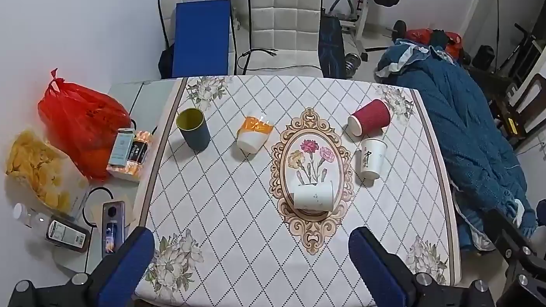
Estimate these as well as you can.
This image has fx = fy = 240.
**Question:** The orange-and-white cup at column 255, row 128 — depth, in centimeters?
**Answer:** ~59.5 centimeters.

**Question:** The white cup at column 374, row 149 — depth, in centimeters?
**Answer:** ~55.4 centimeters.

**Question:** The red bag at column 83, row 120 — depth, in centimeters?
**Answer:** ~53.9 centimeters.

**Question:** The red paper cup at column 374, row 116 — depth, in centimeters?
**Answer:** ~59.8 centimeters.

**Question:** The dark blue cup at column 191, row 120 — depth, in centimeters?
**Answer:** ~59.9 centimeters.

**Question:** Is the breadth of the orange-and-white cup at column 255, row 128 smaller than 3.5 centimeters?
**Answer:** No.

